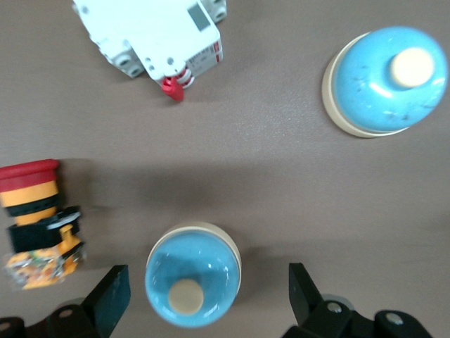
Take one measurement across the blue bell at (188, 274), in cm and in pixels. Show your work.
Physical size ≈ 5.6 cm
Opposite edges: (145, 274), (240, 274)
Size in pixels = 240 - 145 = 95 px
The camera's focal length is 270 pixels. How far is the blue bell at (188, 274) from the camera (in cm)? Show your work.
Depth = focal length * physical size / size in pixels = 270 * 5.6 / 95 = 15.9 cm
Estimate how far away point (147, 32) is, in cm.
14.7
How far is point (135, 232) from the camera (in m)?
0.190
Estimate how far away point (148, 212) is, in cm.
18.9
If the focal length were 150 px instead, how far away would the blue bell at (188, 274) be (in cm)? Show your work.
Depth = focal length * physical size / size in pixels = 150 * 5.6 / 95 = 8.8 cm
